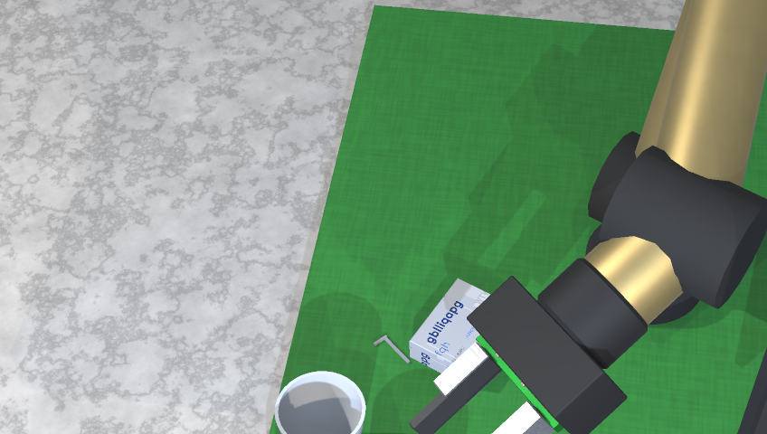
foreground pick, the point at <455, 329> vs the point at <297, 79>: the point at <455, 329>
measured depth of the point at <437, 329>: 4 ft
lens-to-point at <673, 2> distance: 9 ft
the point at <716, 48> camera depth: 3 ft
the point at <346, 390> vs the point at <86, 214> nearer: the point at <346, 390>
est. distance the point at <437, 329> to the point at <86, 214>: 4 ft
